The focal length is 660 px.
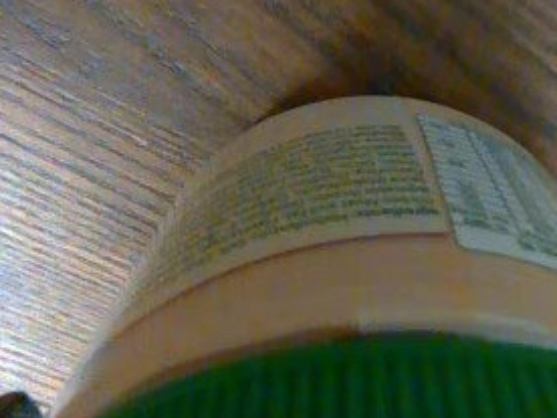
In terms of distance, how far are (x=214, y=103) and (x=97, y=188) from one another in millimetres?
24

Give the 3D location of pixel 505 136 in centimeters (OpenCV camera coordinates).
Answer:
(3.4, -1.1, 9.5)

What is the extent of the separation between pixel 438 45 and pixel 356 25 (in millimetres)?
12

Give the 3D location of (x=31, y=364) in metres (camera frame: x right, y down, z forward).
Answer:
(-0.043, 0.028, 0.125)

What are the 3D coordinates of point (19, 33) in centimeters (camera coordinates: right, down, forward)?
(-3.7, -2.5, 10.1)

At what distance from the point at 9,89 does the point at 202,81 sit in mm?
29

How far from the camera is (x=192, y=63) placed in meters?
0.10

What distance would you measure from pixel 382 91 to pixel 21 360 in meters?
0.08

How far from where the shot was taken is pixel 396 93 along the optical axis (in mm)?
96

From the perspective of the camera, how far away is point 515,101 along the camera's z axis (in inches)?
3.72

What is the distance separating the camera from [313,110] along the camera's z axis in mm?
95

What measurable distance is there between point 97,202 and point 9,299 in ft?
0.08

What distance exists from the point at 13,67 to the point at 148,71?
0.02 meters

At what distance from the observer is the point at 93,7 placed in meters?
0.10

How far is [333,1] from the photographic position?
0.09 metres

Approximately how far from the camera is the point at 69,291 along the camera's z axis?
0.386 feet

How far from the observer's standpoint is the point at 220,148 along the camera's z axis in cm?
10.2

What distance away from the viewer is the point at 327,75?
0.10 metres
